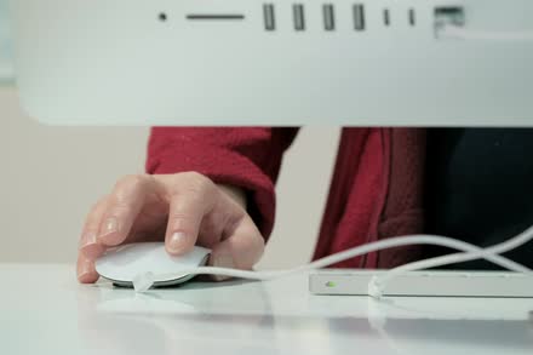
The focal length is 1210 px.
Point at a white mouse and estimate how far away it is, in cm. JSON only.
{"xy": [150, 264], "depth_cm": 72.8}
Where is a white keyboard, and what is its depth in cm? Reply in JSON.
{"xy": [447, 284], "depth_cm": 71.1}
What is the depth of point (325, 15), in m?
0.575
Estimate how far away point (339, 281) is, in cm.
71.7
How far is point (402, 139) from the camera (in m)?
1.033
